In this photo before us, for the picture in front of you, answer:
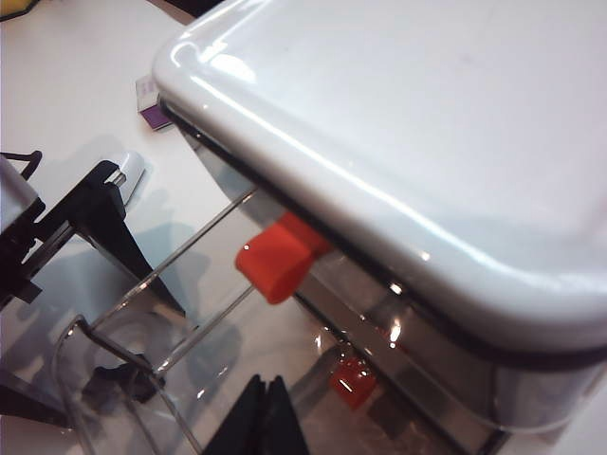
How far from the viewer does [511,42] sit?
8.7 centimetres

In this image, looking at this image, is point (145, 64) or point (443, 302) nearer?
point (443, 302)

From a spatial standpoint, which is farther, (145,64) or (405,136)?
(145,64)

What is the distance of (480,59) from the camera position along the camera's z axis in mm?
87

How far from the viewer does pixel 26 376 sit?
27.1 centimetres

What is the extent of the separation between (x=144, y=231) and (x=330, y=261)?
0.840ft

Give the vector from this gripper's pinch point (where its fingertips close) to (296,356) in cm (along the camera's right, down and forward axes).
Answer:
(0.2, 3.3, 13.4)

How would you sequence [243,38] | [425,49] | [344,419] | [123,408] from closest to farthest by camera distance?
[425,49] < [243,38] < [344,419] < [123,408]

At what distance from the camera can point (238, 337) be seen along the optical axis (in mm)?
247

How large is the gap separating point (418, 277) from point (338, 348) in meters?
0.170

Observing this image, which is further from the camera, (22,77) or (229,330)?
(22,77)

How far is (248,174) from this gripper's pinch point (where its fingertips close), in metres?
0.050

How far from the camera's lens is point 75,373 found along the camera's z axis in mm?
249

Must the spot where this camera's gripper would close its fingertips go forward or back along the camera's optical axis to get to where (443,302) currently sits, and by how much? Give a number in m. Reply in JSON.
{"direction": "back", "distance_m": 0.031}

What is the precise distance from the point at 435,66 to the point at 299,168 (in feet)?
0.119

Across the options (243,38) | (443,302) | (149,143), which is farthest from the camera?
(149,143)

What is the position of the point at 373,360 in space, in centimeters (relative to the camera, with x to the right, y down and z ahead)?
(2.7, 5.8, 18.5)

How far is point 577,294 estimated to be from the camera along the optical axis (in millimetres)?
55

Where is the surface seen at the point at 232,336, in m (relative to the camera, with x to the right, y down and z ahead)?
(-0.044, 0.064, 0.248)

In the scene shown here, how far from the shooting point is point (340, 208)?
2.93 inches

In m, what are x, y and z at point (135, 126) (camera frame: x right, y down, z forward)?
(-0.167, -0.096, 0.417)

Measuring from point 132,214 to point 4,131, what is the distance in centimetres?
27.5

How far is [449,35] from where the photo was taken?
0.094 m

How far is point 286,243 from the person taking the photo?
108mm

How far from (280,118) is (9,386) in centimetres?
21.6

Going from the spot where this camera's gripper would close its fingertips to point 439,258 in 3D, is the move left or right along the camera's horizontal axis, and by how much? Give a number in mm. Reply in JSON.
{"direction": "right", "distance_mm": 28}
